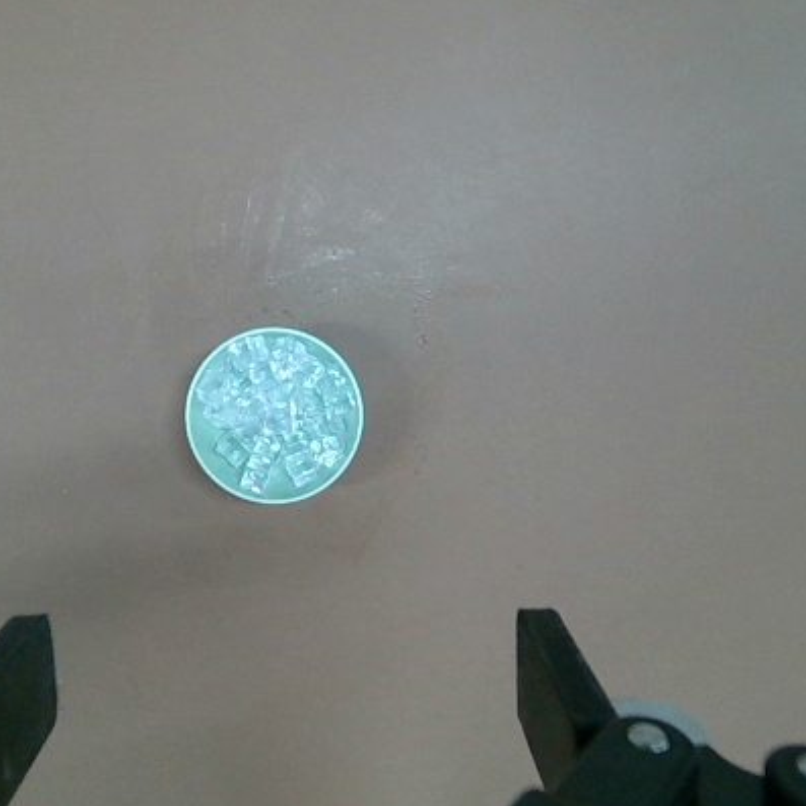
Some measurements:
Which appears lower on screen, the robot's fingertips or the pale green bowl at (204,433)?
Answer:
The robot's fingertips are lower in the picture.
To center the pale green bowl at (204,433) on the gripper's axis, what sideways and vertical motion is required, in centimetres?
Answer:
It's 8.7 cm left and 6.1 cm down.
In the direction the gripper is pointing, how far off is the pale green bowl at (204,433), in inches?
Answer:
17.0 in forward.
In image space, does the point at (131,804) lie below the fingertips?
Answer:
Yes.
